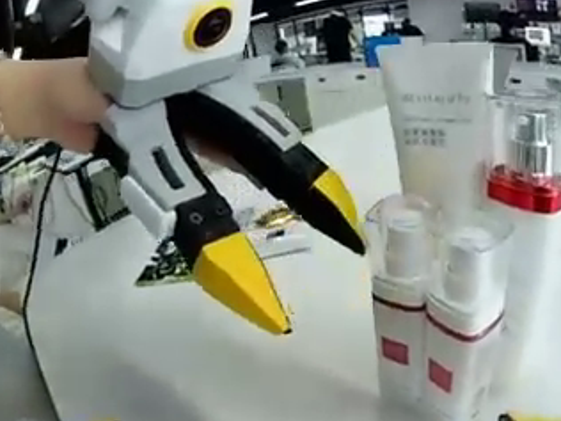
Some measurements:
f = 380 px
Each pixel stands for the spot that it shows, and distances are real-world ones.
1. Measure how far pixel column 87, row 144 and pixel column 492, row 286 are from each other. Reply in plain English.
Estimated: 22.5 cm.
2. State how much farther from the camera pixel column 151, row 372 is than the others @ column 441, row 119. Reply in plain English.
9.4 cm more distance.
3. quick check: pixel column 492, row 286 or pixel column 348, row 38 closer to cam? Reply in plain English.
Pixel column 492, row 286, I think.
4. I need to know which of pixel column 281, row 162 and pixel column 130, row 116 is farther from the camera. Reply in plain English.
The more distant is pixel column 281, row 162.
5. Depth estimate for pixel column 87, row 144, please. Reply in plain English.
The depth is 20.6 cm.
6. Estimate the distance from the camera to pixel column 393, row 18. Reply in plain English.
Its depth is about 516.3 cm.
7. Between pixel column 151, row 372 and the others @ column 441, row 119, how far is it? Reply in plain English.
They're about 26.3 cm apart.
